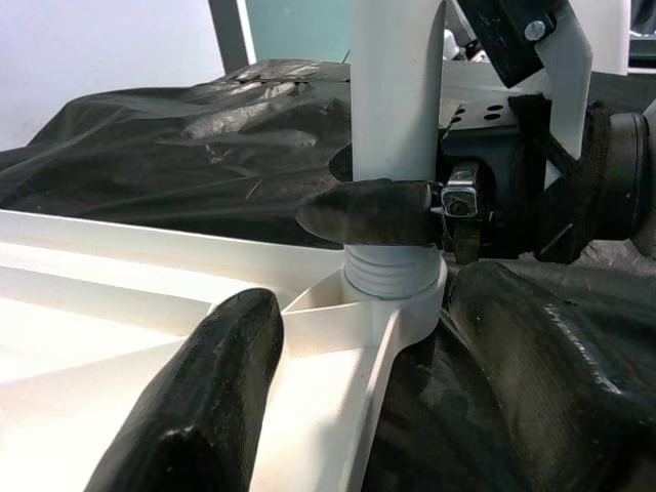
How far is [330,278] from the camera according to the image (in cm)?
20.1

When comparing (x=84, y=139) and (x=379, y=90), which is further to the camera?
(x=84, y=139)

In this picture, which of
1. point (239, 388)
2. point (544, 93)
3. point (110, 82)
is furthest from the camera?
point (110, 82)

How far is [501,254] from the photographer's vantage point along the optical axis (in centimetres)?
16.0

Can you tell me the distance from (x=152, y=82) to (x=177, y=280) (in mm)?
482

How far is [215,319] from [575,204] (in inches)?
4.69

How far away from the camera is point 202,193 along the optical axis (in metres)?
0.320

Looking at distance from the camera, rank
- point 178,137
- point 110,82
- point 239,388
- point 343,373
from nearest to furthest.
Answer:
point 239,388 < point 343,373 < point 178,137 < point 110,82

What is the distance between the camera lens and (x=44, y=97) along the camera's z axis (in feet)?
1.595

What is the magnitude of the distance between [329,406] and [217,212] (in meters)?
0.176

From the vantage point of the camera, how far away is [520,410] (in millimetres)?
74

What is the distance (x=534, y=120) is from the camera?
141 millimetres

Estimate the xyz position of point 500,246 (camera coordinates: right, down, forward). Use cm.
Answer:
(6.2, -0.1, 15.6)

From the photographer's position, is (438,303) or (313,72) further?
(313,72)

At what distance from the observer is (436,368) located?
0.198 metres

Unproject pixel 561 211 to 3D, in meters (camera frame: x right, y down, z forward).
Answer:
(0.076, -0.013, 0.140)

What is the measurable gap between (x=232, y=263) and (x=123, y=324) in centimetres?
6.3

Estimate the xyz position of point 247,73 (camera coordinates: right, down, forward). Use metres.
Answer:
(-0.127, -0.262, 0.621)

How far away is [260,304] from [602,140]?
4.87 inches

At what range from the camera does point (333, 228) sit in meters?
0.174

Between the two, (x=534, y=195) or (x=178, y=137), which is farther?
(x=178, y=137)

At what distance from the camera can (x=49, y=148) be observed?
423 millimetres

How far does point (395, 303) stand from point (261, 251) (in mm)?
77
